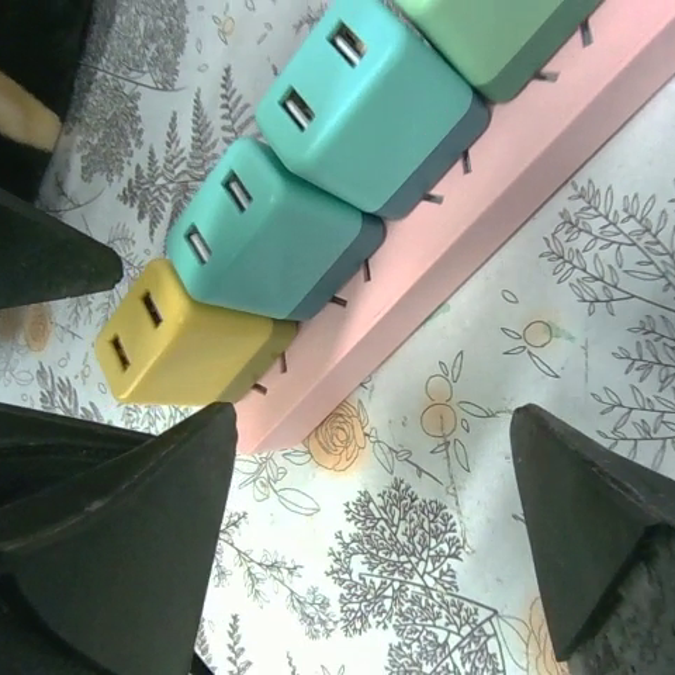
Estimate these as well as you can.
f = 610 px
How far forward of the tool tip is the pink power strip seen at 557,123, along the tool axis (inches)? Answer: 2.3
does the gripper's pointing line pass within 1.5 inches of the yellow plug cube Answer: no
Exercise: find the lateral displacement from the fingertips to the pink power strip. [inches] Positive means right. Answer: +1.8
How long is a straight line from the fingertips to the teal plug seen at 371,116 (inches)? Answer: 2.8
